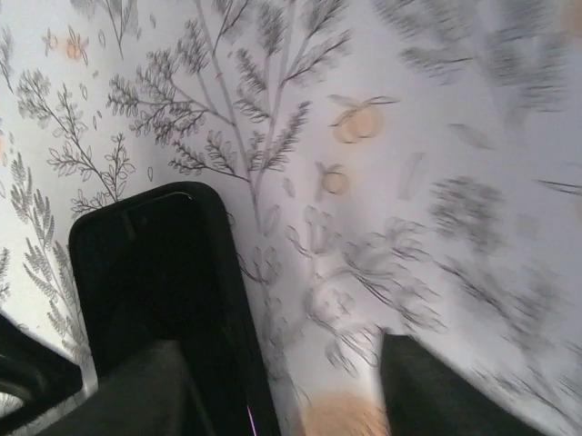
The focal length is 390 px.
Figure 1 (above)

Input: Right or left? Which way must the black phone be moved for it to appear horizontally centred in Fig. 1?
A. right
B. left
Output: A. right
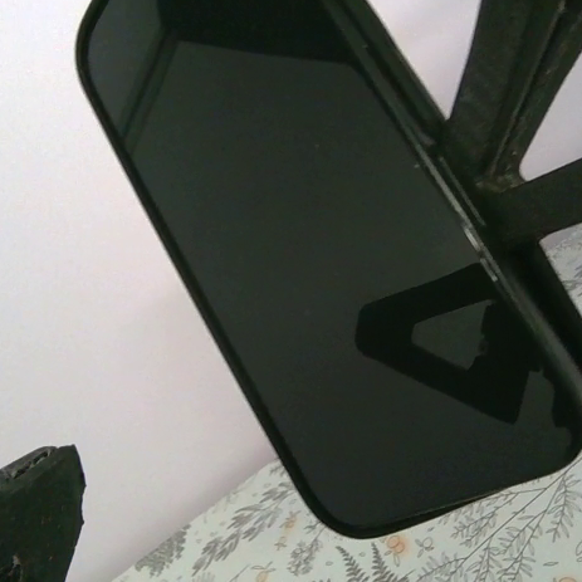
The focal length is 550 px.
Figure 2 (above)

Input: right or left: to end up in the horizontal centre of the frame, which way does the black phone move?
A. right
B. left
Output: B. left
